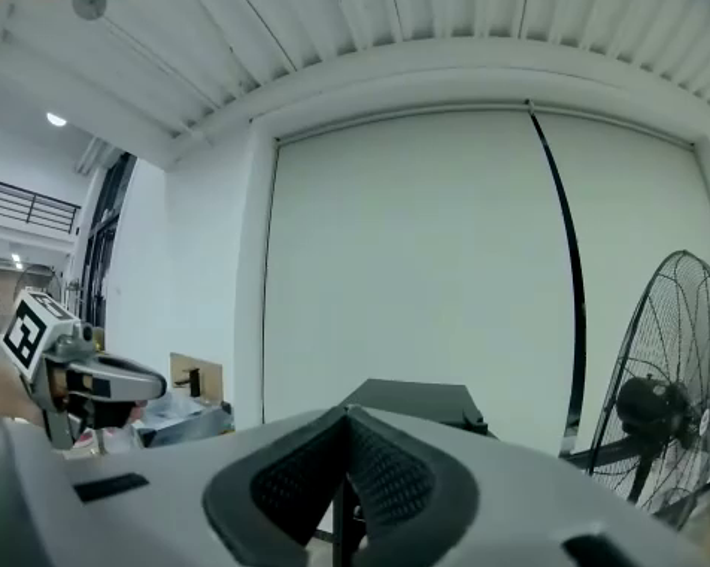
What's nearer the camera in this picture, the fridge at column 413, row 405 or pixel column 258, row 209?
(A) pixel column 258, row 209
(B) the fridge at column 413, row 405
B
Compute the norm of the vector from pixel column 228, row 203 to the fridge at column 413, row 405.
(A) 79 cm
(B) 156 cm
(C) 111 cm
B
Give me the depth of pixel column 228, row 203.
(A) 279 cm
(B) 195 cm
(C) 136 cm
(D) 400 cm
C
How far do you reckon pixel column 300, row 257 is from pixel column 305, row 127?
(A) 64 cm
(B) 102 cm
B
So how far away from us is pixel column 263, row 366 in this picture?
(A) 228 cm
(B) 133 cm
B
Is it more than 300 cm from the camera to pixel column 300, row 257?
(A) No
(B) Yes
A
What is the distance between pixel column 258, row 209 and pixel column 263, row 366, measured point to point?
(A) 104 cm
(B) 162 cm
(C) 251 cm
A
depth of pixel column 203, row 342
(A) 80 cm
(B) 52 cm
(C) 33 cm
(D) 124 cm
D
